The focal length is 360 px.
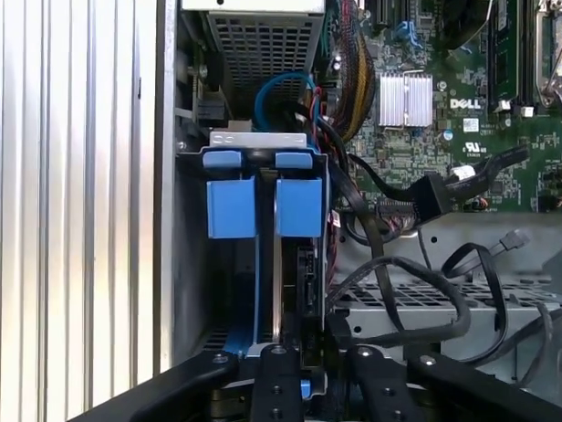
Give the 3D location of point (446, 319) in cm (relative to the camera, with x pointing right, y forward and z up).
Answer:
(10.4, 22.3, -6.8)

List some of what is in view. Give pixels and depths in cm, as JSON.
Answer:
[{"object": "flat connector", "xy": [430, 195], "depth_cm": 11.9}, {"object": "disk", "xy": [307, 279], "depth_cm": 17.0}]

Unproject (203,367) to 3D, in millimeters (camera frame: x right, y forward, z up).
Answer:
(-22, 101, -44)

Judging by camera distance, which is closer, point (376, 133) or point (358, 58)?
point (358, 58)

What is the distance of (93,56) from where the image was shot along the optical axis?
0.321 meters

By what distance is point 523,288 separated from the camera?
0.289m

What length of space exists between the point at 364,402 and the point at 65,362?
326mm

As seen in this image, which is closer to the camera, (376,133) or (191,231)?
(191,231)

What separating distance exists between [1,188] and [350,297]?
31.4 cm

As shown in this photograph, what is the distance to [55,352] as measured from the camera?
0.316 meters

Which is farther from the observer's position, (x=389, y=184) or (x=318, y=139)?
(x=389, y=184)

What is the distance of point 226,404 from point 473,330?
182 mm

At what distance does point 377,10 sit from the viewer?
11.69 inches

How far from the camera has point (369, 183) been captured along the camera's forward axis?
0.302m

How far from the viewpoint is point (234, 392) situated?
101 mm

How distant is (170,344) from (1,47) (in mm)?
326

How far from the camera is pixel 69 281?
0.317 m

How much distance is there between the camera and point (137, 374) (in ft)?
1.043
